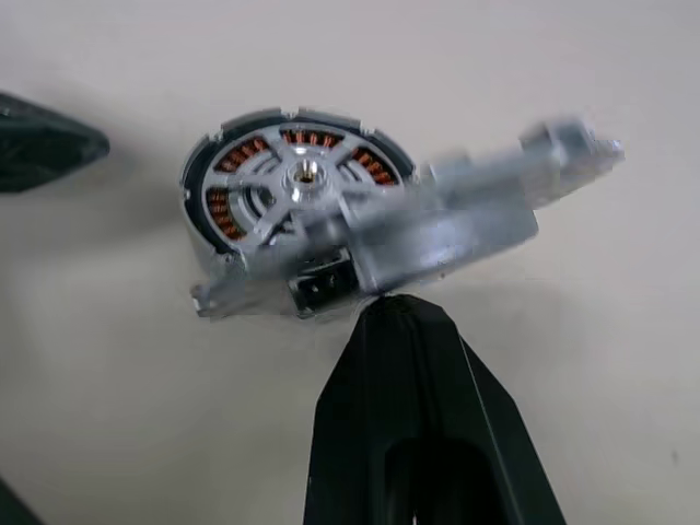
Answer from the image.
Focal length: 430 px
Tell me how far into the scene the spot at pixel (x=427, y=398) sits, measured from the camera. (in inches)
It's roughly 2.5 in from the lens.
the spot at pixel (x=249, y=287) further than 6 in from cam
nope
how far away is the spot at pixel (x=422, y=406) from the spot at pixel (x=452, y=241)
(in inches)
roughly 1.4 in
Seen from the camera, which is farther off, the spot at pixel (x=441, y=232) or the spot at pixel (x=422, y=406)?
I think the spot at pixel (x=441, y=232).
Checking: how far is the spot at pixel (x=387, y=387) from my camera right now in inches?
It's roughly 2.6 in from the lens.
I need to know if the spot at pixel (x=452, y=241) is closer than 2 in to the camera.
nope
